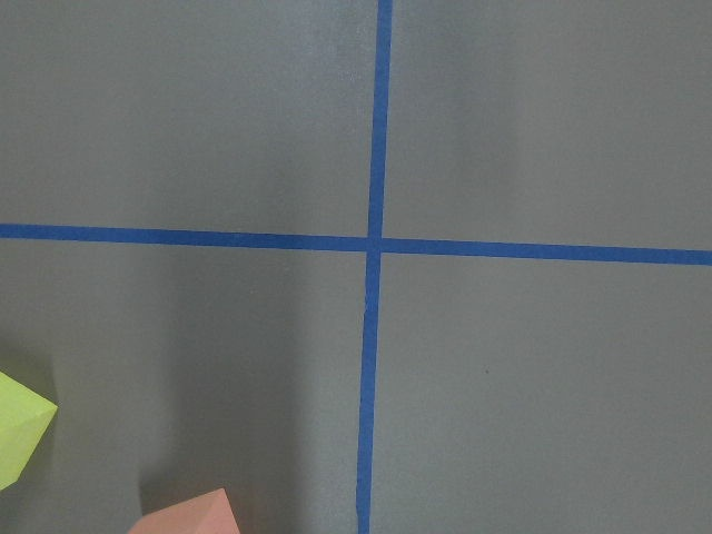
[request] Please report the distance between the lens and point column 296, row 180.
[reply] ~35.3 centimeters
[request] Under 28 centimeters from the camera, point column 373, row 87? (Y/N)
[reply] N
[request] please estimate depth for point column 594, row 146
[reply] ~35.5 centimeters
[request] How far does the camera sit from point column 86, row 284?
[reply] ~35.2 centimeters
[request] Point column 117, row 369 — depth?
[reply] ~35.3 centimeters
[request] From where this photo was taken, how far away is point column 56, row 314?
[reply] ~35.2 centimeters
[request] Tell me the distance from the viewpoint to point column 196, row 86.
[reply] ~35.2 centimeters
